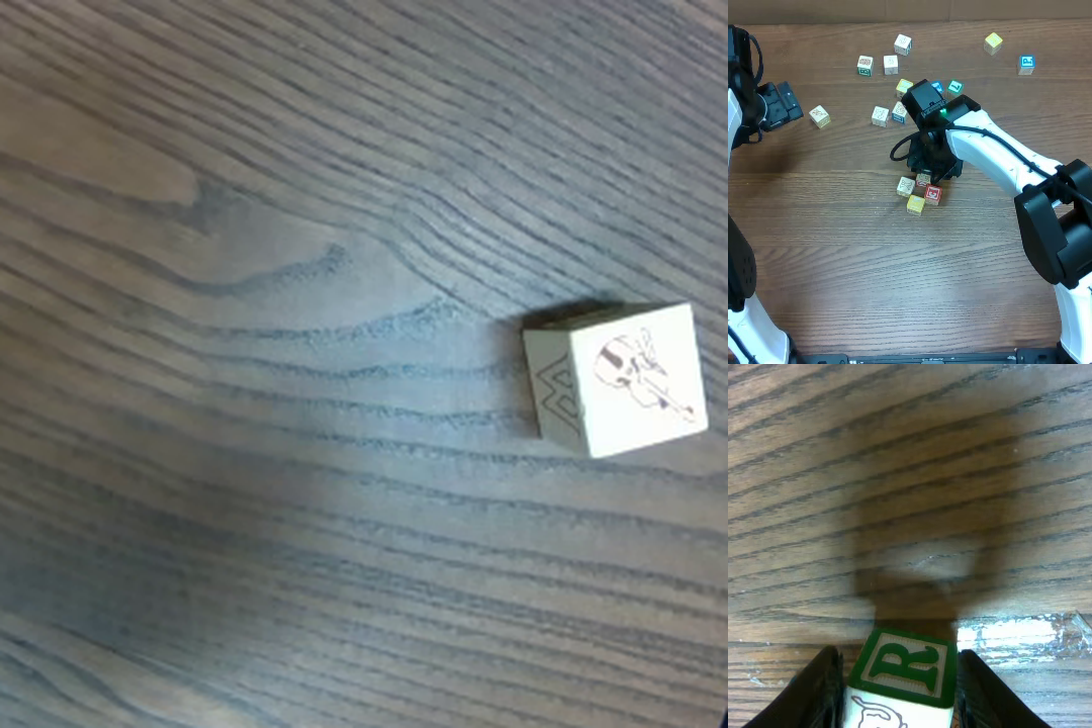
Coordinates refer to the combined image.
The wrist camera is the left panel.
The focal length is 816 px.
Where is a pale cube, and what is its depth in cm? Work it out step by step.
Location: (619, 378)
Edges: (526, 392), (699, 366)
Apparent size = √((699 − 526)² + (392 − 366)²) = 175 px
Actual size ≈ 4.2 cm
Distance = focal length × actual size / apparent size = 816 × 4.2 / 175 = 19.6 cm
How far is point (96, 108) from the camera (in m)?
0.198
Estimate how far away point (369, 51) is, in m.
0.202
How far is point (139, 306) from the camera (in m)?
0.205
